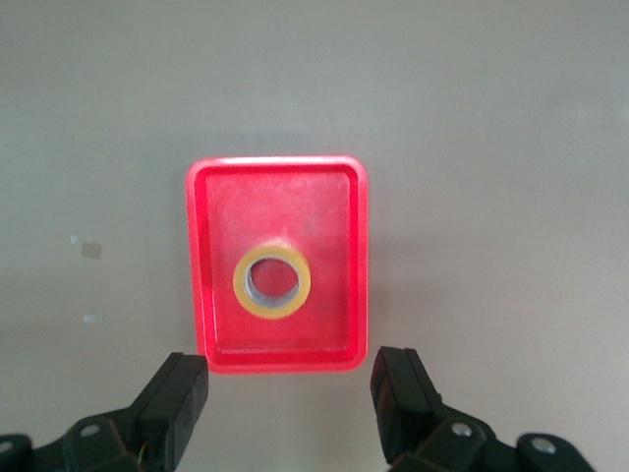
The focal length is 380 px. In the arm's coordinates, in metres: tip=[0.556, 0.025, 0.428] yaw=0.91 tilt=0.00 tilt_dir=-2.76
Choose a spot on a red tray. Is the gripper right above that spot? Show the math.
Red tray: pixel (278, 223)
Where the gripper would land: (308, 244)
Offset right in the picture ≈ -0.046 m
Offset up in the picture ≈ 0.033 m
Picture right, in the arm's axes = (cos(yaw), sin(yaw)) = (cos(0.91), sin(0.91)) = (0.614, 0.790)
Picture up, in the arm's axes = (-sin(yaw), cos(yaw)) = (-0.790, 0.614)
Move = offset right * picture right + offset up * picture up = -0.046 * (0.614, 0.790) + 0.033 * (-0.790, 0.614) = (-0.054, -0.016) m
New position = tip + move = (0.556, 0.025) + (-0.054, -0.016) = (0.502, 0.009) m
Distance to move = sqrt((-0.054)^2 + (-0.016)^2) = 0.056 m
Lined up (within 0.02 m)? 0.056 >= 0.02, so no
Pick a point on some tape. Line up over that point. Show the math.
Tape: pixel (267, 307)
Where the gripper would land: (308, 244)
Offset right in the picture ≈ -0.063 m
Offset up in the picture ≈ -0.095 m
Picture right, in the arm's axes = (cos(yaw), sin(yaw)) = (cos(0.91), sin(0.91)) = (0.614, 0.790)
Picture up, in the arm's axes = (-sin(yaw), cos(yaw)) = (-0.790, 0.614)
Move = offset right * picture right + offset up * picture up = -0.063 * (0.614, 0.790) + (-0.095) * (-0.790, 0.614) = (0.036, -0.108) m
New position = tip + move = (0.556, 0.025) + (0.036, -0.108) = (0.592, -0.083) m
Distance to move = sqrt(0.036^2 + (-0.108)^2) = 0.114 m
Lined up before the move (within 0.02 m)? 0.114 >= 0.02, so no
